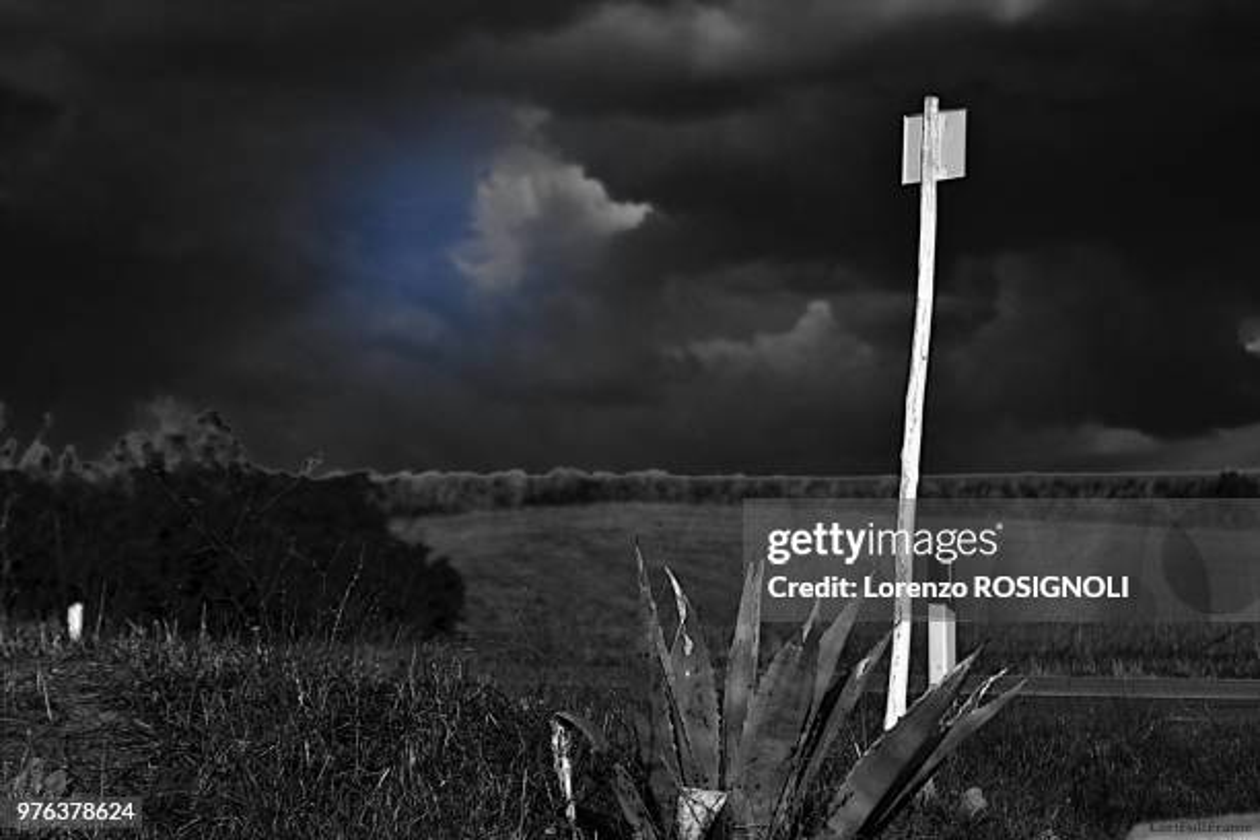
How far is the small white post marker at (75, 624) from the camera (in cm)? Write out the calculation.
Edges: (76, 601), (76, 641)
True size across the view ≈ 28.2 cm
Size in the image = 641 - 601 = 40 px
Focal length ≈ 1370 px
Distance = focal length × true size / size in the image = 1370 × 28.2 / 40 = 965.9 cm
